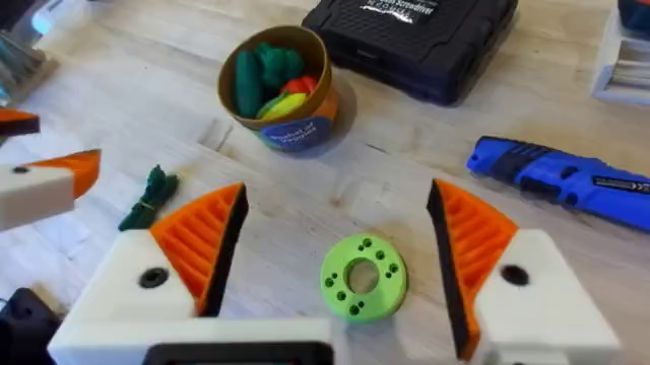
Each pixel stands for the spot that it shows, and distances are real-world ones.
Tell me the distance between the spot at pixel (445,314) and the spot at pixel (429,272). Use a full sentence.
The estimated distance from the spot at pixel (429,272) to the spot at pixel (445,314) is 0.043m.

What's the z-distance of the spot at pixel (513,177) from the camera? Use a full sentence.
The photo places the spot at pixel (513,177) at a depth of 0.373m.

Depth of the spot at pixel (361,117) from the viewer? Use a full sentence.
Relative to the camera, the spot at pixel (361,117) sits at a depth of 0.486m.

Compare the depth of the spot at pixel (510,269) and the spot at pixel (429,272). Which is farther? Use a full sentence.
Measured from the camera, the farther of the spot at pixel (510,269) and the spot at pixel (429,272) is the spot at pixel (429,272).

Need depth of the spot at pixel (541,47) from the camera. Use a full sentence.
The distance from the camera to the spot at pixel (541,47) is 0.456m.

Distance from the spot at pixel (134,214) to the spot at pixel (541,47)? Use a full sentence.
The 3D distance between the spot at pixel (541,47) and the spot at pixel (134,214) comes to 0.562m.

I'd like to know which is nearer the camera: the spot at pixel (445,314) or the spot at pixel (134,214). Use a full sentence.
Weighing the spot at pixel (445,314) against the spot at pixel (134,214) for camera distance, the nearer is the spot at pixel (445,314).

